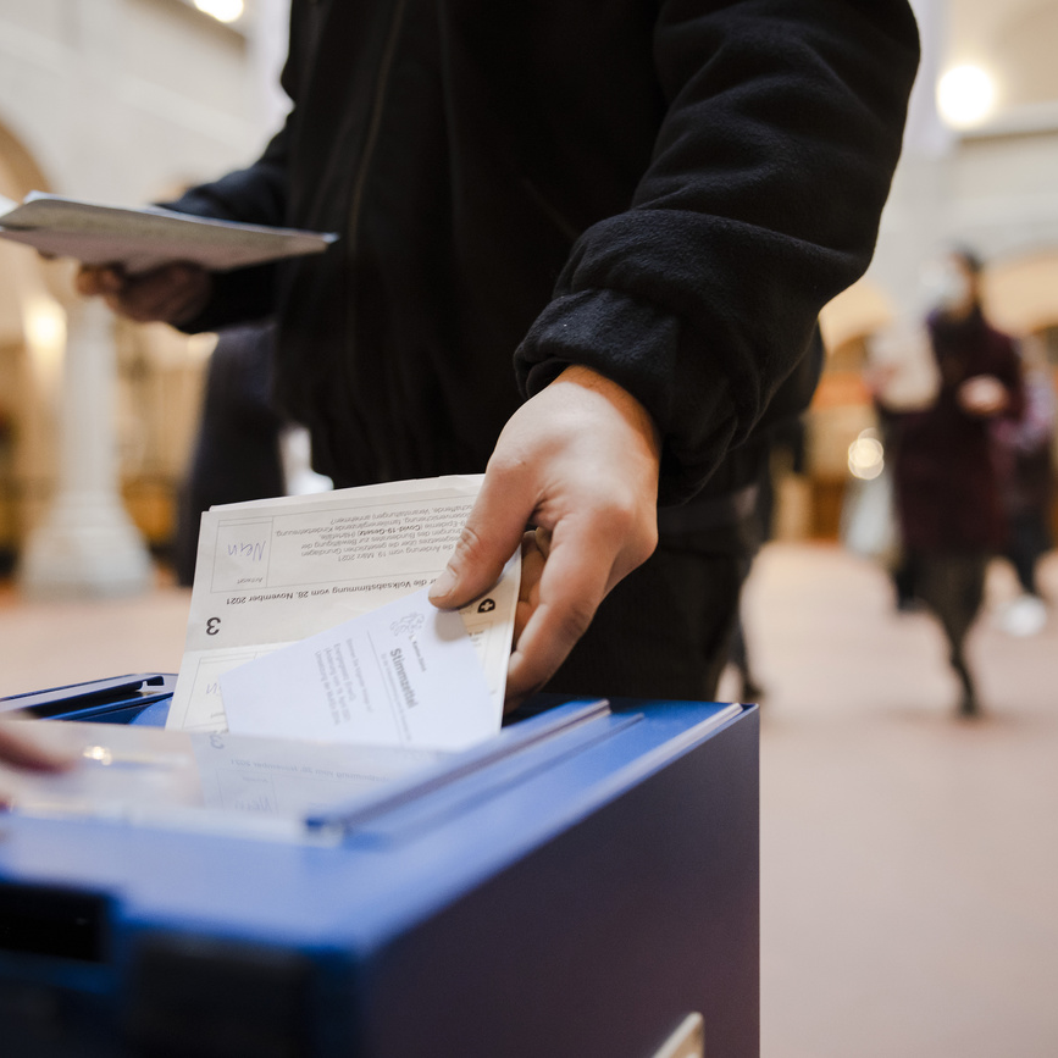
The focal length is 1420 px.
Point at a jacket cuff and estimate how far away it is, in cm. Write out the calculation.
Location: (642, 374)
Edges: (549, 303), (727, 449)
Span in pixels = sqrt((727 - 549)^2 + (449 - 303)^2) = 230 px
Physical span: about 12.2 cm
Distance = focal length * physical span / span in pixels = 1420 * 12.2 / 230 = 75.3 cm
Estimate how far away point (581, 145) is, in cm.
95.5
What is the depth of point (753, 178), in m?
0.79
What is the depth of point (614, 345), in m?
0.74
